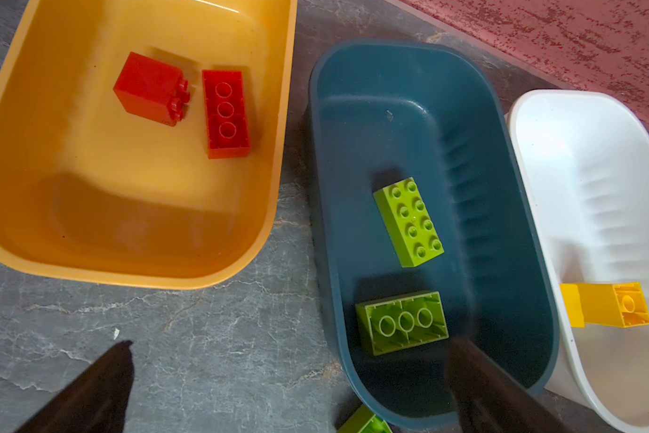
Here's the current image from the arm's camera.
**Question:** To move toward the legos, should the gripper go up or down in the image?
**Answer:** up

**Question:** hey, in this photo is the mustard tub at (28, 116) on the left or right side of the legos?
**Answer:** left

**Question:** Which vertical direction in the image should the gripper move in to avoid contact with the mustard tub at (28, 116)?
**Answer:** down

